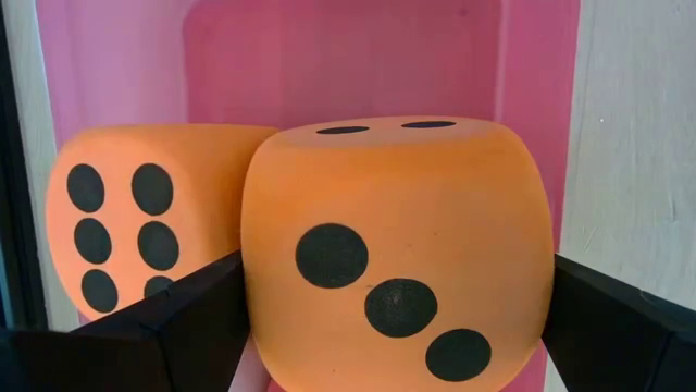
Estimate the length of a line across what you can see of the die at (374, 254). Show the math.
True size ≈ 7.7 cm
Opposite edges: (243, 254), (552, 254)
Size in the image = 552 - 243 = 309 px
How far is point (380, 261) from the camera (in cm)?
8.0
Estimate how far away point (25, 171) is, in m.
0.23
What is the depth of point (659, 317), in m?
0.06
